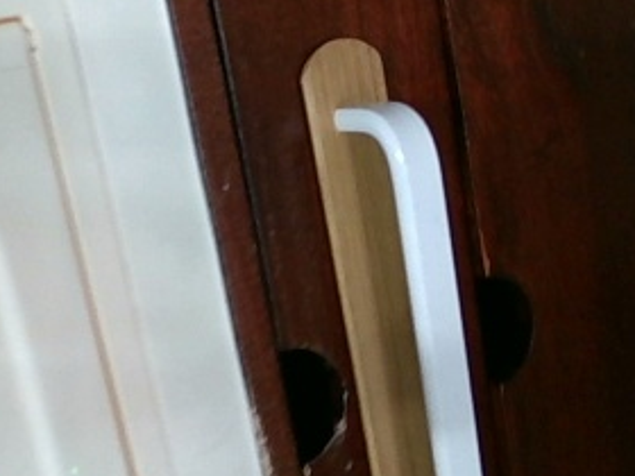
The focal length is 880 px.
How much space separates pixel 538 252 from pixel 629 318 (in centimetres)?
6.0

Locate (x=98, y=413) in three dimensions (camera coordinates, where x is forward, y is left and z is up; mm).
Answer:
(250, 64, -51)

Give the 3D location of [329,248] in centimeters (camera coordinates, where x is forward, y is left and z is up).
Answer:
(28.3, -0.4, -0.3)

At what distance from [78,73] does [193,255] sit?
0.203ft

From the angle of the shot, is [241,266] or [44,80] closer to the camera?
[44,80]

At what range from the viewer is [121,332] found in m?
0.25

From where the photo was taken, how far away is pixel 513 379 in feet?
1.09

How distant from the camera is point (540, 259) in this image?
0.33 m

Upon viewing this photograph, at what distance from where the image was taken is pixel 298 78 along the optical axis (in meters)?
0.27

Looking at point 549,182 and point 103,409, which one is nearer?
point 103,409

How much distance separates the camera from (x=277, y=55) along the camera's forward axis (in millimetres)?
264

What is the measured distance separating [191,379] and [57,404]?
4.1 cm

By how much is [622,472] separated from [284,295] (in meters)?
0.18

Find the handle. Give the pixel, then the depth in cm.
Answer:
(425, 338), 26.9 cm

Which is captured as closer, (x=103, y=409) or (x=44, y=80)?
(x=44, y=80)

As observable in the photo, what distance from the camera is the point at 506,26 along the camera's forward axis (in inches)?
12.05

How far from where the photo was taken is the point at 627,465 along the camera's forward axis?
0.37 m

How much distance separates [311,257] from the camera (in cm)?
28.0
